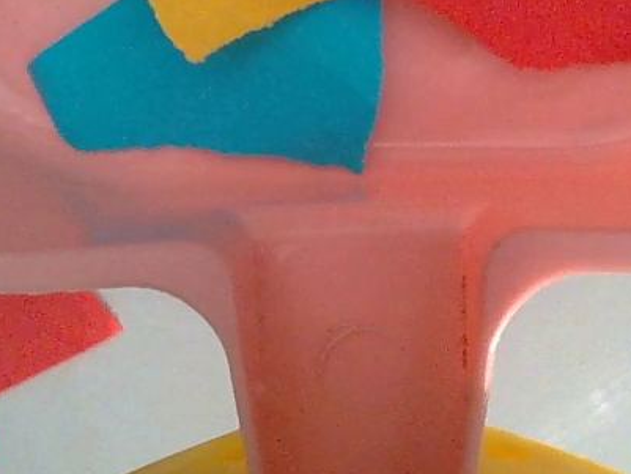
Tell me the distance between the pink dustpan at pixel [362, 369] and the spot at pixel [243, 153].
3.2cm
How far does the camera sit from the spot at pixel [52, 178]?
7.6cm
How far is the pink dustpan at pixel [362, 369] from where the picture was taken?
6.5cm
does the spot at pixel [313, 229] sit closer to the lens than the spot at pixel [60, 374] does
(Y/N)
Y
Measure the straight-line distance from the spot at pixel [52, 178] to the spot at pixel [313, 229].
3.4cm
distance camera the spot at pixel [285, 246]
6.2cm
